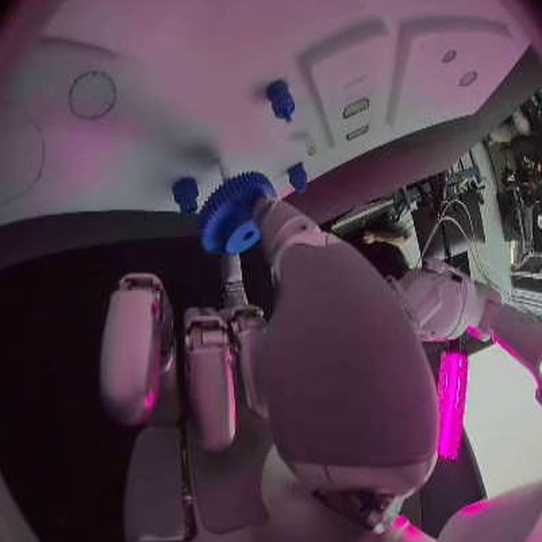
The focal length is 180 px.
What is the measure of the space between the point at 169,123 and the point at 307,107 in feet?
0.315

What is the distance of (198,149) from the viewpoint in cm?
12.0

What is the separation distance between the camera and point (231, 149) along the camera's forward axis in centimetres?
13.6

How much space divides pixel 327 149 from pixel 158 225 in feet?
0.673

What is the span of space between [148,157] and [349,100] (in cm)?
14.6

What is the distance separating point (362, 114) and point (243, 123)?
0.336 feet

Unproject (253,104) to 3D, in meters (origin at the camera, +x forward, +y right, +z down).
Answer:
(0.102, -0.012, -0.087)

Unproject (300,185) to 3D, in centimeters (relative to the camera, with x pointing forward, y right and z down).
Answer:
(19.9, 3.3, -7.8)

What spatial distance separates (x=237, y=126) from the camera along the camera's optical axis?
0.379ft

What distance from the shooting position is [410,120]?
14.5 cm

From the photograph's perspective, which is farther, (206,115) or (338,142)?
(338,142)

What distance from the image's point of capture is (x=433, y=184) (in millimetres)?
562

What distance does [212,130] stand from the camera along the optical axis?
0.109m

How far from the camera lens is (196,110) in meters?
0.088

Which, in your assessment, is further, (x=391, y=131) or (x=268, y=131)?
(x=391, y=131)

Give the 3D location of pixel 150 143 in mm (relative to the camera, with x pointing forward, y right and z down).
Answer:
(92, -75, -65)

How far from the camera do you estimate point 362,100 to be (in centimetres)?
11.1

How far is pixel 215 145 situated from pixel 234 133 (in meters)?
0.016

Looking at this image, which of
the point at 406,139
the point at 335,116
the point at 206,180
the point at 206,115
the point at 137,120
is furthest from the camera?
the point at 406,139

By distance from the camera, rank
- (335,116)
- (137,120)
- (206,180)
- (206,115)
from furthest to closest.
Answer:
(206,180) → (335,116) → (206,115) → (137,120)

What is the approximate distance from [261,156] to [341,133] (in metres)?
0.078

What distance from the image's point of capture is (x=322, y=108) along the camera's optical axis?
119 millimetres

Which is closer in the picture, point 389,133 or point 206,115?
point 206,115
